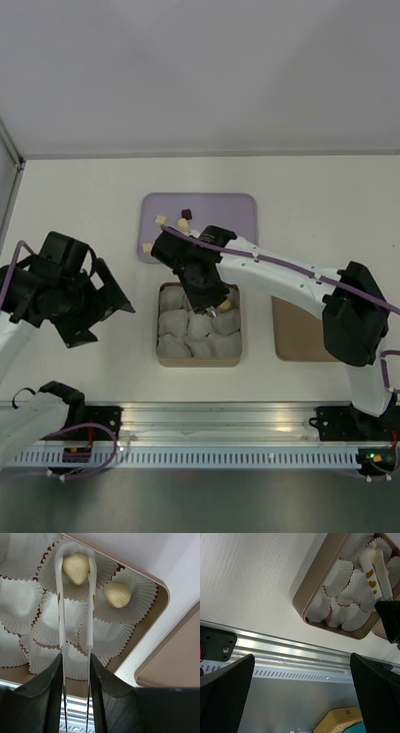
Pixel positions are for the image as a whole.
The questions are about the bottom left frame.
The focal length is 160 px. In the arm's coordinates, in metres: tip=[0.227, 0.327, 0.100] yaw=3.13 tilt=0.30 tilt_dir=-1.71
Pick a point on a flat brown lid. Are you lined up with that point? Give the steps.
Flat brown lid: at (179, 654)
Going straight down, the gripper lands at: (74, 614)
Error right in the picture ~ 0.180 m
Error up in the picture ~ -0.081 m
Picture right, in the arm's axes = (cos(yaw), sin(yaw)) = (cos(3.13), sin(3.13)) = (-1.000, 0.012)
Picture up, in the arm's axes = (-sin(yaw), cos(yaw)) = (-0.012, -1.000)
Move = error right * picture right + error up * picture up = 0.180 * (-1.000, 0.012) + (-0.081) * (-0.012, -1.000) = (-0.179, 0.083) m
Target = tip + move = (0.227, 0.327) + (-0.179, 0.083) = (0.048, 0.410) m
Distance to move = sqrt((-0.179)**2 + 0.083**2) = 0.197 m
Lined up (within 0.02 m)? 0.197 >= 0.02, so no
